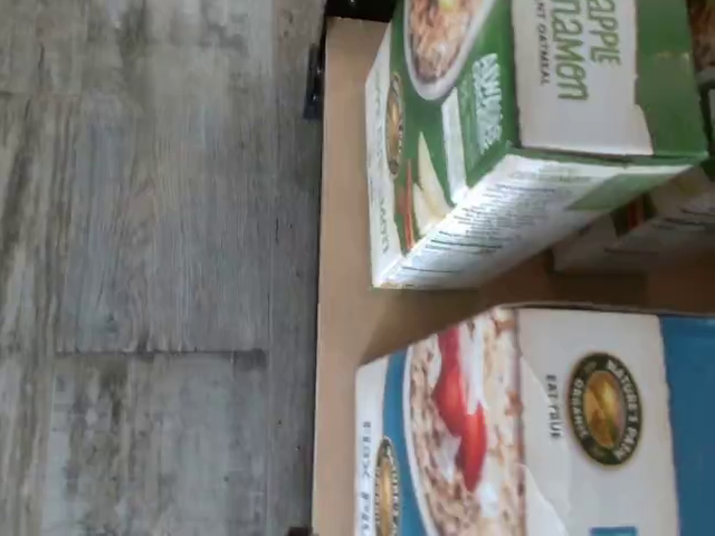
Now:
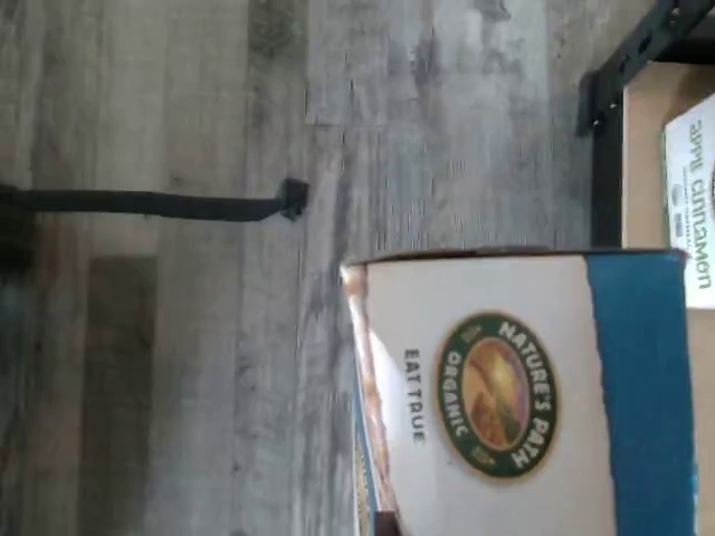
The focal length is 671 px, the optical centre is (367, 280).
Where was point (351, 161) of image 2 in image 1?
[33, 133]
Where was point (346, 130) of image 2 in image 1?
[31, 98]
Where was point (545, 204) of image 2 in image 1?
[267, 190]
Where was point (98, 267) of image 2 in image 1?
out of view
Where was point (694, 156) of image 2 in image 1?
[376, 103]
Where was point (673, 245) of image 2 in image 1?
[370, 213]
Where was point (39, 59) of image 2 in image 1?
out of view
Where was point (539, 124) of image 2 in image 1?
[262, 103]
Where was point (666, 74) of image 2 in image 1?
[370, 33]
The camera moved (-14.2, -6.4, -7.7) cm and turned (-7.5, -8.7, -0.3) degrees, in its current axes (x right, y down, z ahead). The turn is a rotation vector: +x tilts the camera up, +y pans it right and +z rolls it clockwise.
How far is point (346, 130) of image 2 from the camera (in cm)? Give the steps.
Match in image 1: (31, 98)
Lens distortion: small
Corrected for the turn = (31, 98) rotated by (7.5, 8.7, 0.3) degrees = (140, 13)
Disparity in x = 140 - 346 = -206 px
Pixels from centre = 140 - 367 = -227 px
Depth = (focal length × move right - pixels from centre × move ahead) / disparity = (671 × (-14.2) - (-227) × (-7.7)) / (-206) = (-9528.2 - 1747.9) / (-206) = -11276.1 / (-206) = 54.7 cm
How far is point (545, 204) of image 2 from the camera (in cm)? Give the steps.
Match in image 1: (267, 190)
Lens distortion: small
Corrected for the turn = (267, 190) rotated by (7.5, 8.7, 0.3) degrees = (369, 100)
Disparity in x = 369 - 545 = -176 px
Pixels from centre = 369 - 367 = 2 px
Depth = (focal length × move right - pixels from centre × move ahead) / disparity = (671 × (-14.2) - 2 × (-7.7)) / (-176) = (-9528.2 - (-15.4)) / (-176) = -9512.8 / (-176) = 54.0 cm
